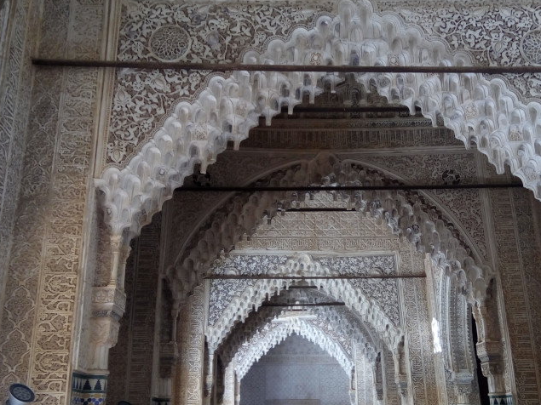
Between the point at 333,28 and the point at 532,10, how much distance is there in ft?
5.52

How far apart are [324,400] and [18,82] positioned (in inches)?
727

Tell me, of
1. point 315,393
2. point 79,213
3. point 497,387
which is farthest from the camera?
point 315,393

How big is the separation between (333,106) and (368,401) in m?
11.6

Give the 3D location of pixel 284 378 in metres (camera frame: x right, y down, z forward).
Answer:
(0.46, 5.87, 21.60)

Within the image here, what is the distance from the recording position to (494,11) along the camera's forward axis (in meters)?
5.37

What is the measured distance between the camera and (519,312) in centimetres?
735

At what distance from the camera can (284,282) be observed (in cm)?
1126

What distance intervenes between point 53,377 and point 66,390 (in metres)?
0.13

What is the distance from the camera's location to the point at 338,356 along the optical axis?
18.9 meters

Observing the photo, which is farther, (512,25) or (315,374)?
(315,374)

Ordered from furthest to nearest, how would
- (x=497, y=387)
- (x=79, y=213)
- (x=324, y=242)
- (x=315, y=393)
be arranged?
(x=315, y=393), (x=324, y=242), (x=497, y=387), (x=79, y=213)

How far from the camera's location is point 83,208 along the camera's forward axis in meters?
4.78

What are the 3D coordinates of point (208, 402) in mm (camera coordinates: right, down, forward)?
(-1083, 3500, 11328)

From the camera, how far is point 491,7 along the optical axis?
5380mm

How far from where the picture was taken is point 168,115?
5.04 metres

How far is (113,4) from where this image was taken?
5386mm

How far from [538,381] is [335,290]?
4642 millimetres

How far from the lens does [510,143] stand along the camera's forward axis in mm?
5377

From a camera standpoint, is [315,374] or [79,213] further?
[315,374]

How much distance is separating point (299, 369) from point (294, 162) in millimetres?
14736

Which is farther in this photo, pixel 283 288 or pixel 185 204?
pixel 283 288

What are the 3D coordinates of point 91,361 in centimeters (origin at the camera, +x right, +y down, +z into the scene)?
(-127, 113, 465)
